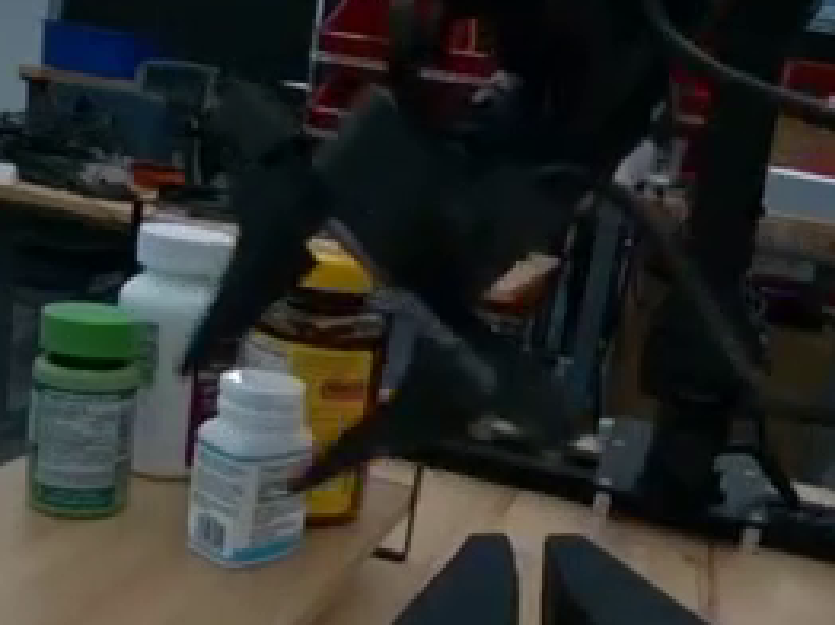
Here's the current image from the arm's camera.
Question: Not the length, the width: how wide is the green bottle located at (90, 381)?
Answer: The span of the green bottle located at (90, 381) from edge to edge is 4.4 cm.

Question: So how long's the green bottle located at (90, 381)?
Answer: At its longest, the green bottle located at (90, 381) measures roughly 9.9 cm.

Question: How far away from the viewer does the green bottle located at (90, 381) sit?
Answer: Relative to the camera, the green bottle located at (90, 381) sits at a depth of 47.1 cm.

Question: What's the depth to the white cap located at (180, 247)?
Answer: The white cap located at (180, 247) appears at a camera distance of 52.9 cm.

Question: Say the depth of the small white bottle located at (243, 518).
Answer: Along the camera's viewing axis, the small white bottle located at (243, 518) is 46.0 cm out.

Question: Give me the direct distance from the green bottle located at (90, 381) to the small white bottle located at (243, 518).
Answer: The estimated distance from the small white bottle located at (243, 518) to the green bottle located at (90, 381) is 9.5 cm.

